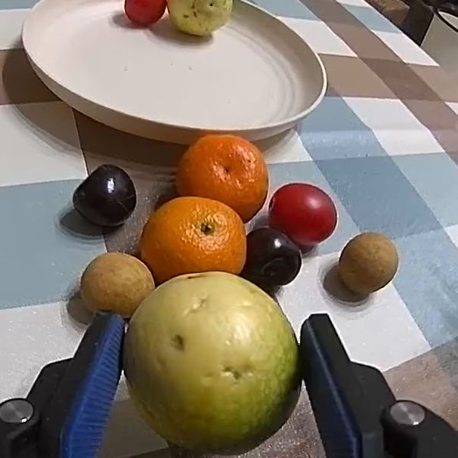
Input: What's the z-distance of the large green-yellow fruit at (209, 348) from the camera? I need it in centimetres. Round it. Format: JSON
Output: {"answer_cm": 10}
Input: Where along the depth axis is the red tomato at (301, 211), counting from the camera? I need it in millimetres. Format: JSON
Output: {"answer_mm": 205}
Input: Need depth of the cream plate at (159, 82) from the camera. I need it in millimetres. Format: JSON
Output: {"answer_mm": 281}
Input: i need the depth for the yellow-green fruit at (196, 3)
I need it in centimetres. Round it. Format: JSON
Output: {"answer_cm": 30}
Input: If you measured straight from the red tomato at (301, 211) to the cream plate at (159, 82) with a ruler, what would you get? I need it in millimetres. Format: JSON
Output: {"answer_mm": 132}
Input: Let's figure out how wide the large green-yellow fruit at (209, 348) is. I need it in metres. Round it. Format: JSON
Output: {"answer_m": 0.04}
